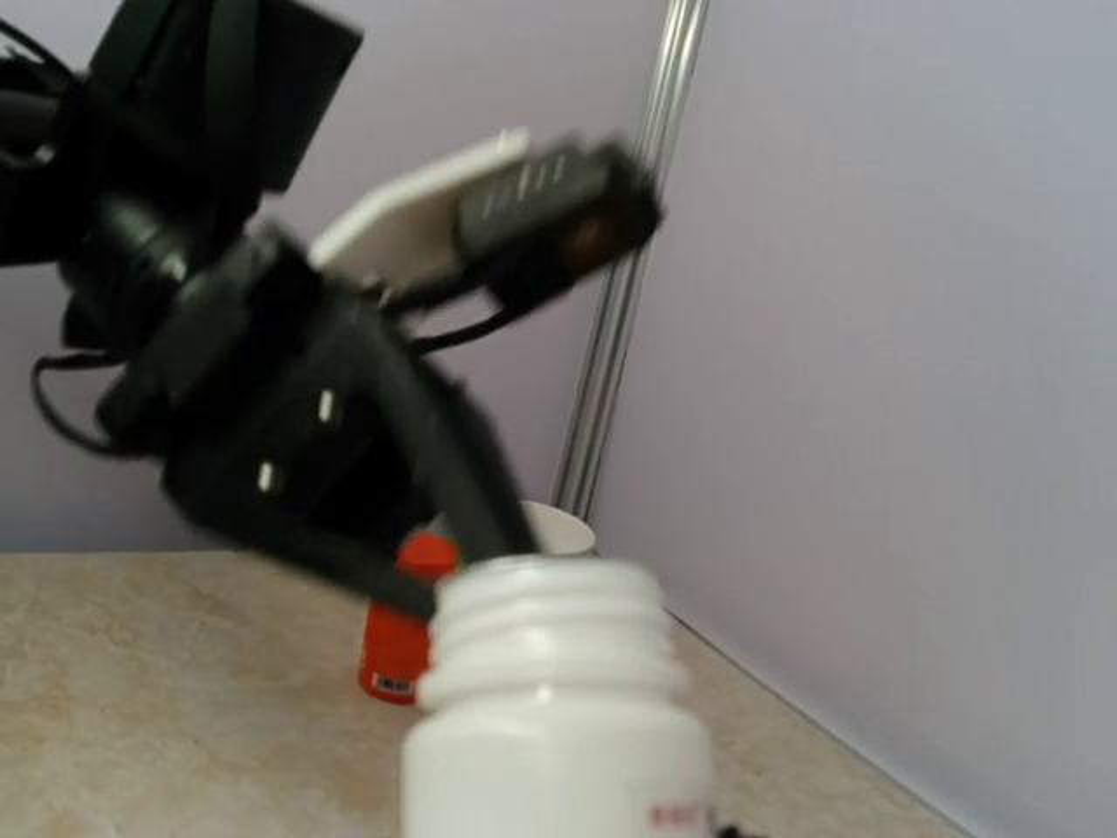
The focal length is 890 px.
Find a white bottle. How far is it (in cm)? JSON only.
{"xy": [555, 734], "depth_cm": 7.6}
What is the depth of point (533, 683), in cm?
8.1
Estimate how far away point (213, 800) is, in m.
0.452
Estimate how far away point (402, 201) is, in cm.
22.5
